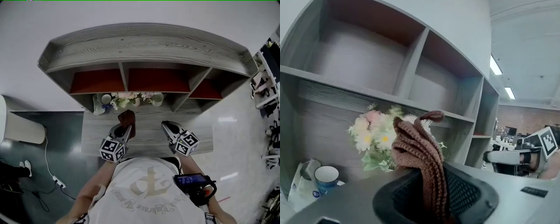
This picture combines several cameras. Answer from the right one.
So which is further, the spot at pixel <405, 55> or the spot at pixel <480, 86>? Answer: The spot at pixel <480, 86>
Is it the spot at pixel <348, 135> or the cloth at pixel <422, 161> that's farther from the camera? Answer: The spot at pixel <348, 135>
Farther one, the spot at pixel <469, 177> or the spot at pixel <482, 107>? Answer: The spot at pixel <482, 107>
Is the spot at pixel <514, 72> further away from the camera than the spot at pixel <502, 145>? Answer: Yes
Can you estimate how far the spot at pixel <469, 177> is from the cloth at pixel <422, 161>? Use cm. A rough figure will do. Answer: About 5cm
